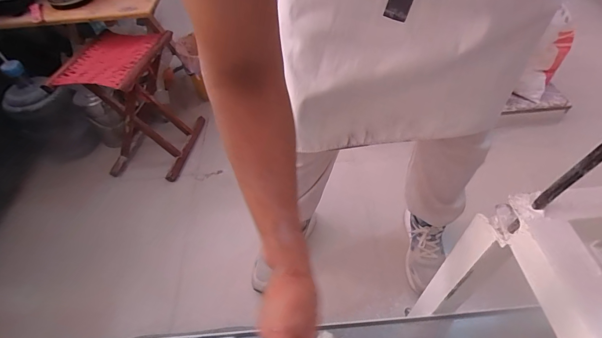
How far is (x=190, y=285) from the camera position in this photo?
1042 millimetres

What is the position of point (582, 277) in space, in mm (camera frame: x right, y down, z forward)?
(226, 87, 260)

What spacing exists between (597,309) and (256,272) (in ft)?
2.66

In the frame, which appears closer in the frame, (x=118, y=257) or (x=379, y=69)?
(x=379, y=69)

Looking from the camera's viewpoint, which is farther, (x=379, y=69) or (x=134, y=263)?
(x=134, y=263)

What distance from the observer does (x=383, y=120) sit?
1.920 feet

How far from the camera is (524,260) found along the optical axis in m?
0.30

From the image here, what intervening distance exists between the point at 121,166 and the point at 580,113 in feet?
7.95

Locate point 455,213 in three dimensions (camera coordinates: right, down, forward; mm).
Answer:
(419, 122, 878)

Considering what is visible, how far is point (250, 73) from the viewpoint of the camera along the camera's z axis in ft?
1.13

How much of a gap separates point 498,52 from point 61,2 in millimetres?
1537

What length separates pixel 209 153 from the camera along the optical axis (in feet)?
4.45

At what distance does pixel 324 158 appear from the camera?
2.554ft

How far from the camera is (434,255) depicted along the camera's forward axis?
3.001 ft

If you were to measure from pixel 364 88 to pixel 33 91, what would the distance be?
1.18 meters

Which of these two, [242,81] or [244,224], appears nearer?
[242,81]

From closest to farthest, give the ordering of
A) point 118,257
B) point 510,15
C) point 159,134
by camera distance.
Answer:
point 510,15, point 118,257, point 159,134

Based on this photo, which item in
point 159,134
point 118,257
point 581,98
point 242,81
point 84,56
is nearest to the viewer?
point 242,81

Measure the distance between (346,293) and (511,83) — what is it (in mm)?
705

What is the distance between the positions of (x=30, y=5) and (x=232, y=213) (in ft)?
3.65

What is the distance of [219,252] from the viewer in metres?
1.12

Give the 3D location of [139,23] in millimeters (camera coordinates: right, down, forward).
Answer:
(-784, -703, 1565)

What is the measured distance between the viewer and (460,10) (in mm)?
435
